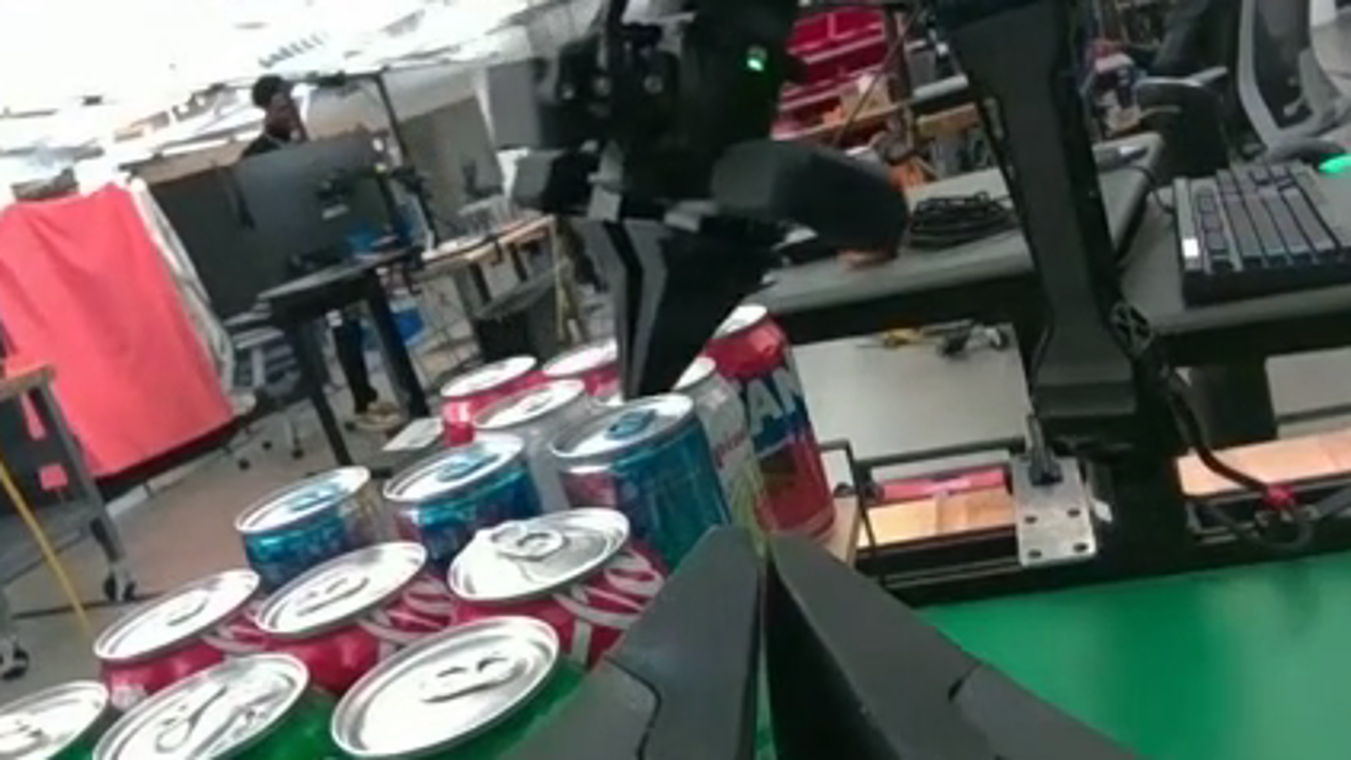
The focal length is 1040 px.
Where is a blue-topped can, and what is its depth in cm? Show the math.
Location: (317, 515)
Edges: (248, 553), (375, 493)
Apparent size = √((375 − 248)² + (553 − 493)²) = 140 px
True size ≈ 4.8 cm
Depth = focal length × true size / apparent size = 1040 × 4.8 / 140 = 35.7 cm
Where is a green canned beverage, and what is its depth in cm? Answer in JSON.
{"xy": [20, 748], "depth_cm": 26.7}
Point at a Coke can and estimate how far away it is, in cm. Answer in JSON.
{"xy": [752, 346], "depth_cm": 52.2}
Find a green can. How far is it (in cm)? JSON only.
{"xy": [474, 688], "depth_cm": 23.7}
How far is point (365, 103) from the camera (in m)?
5.278
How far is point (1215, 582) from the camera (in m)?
0.693
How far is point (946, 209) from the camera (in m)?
1.167
